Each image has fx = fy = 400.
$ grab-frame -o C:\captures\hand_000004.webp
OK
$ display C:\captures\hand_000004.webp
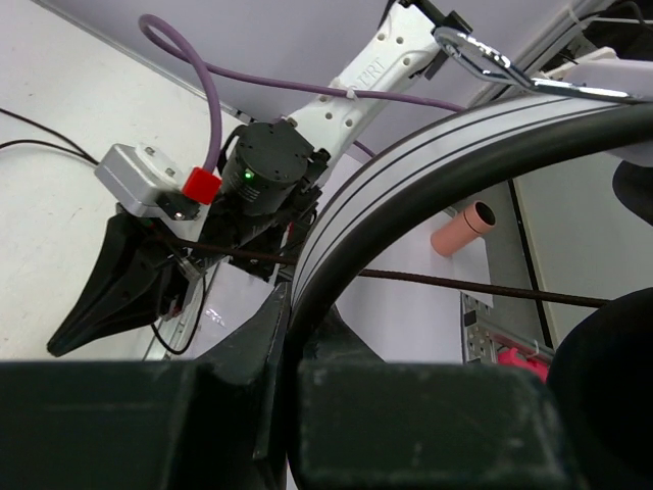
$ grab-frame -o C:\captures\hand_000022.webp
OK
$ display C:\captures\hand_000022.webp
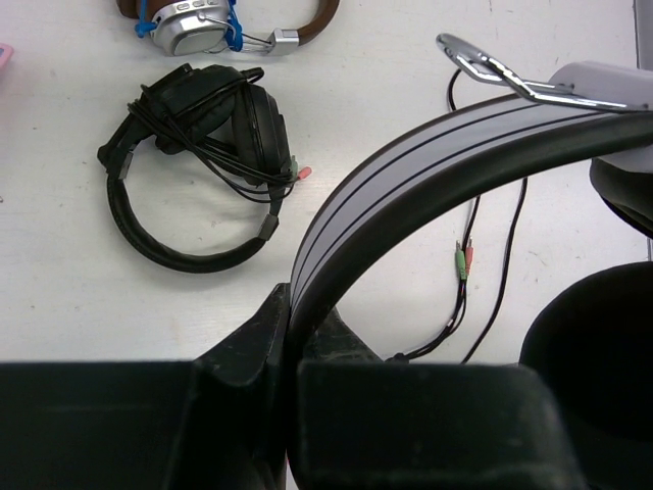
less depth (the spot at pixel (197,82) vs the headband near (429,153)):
headband near (429,153)
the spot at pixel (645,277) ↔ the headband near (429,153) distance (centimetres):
13
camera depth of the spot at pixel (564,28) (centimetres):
56
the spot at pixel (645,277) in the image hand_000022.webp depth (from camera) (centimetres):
16
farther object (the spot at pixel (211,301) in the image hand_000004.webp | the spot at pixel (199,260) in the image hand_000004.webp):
spot at pixel (211,301) in the image hand_000004.webp
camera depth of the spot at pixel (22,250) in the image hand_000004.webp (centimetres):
46
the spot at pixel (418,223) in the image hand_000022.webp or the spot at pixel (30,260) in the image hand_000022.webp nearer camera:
spot at pixel (418,223) in the image hand_000022.webp
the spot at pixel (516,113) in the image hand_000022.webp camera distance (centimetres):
8
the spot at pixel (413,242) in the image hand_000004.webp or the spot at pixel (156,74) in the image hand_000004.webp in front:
spot at pixel (156,74) in the image hand_000004.webp
